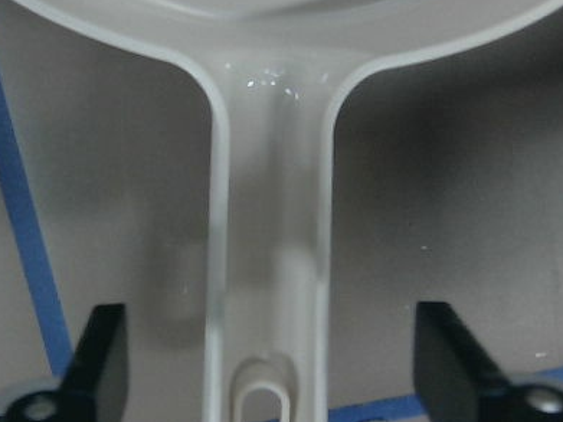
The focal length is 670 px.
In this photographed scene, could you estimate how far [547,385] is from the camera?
114 mm

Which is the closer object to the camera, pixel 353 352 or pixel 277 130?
pixel 277 130

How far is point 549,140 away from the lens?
0.246 meters

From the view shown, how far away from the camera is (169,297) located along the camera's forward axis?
0.809ft

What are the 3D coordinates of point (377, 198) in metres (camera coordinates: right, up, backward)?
(0.034, 0.005, -0.245)

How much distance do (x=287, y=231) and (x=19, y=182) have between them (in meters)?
0.108

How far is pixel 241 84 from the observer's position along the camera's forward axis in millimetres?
170

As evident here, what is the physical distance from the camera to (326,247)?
175 millimetres

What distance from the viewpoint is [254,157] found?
6.84 inches

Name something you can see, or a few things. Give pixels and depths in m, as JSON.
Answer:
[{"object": "dustpan handle", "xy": [272, 254], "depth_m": 0.176}]

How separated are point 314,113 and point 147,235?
3.68 inches

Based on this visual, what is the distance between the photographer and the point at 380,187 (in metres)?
0.244

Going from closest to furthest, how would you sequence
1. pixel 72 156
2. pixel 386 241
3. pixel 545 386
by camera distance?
pixel 545 386 < pixel 72 156 < pixel 386 241

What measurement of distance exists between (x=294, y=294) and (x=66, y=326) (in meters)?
0.109

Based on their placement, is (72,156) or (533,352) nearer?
(72,156)

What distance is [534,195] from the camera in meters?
0.252

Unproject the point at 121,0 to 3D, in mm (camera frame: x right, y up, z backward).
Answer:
(-50, 66, -203)
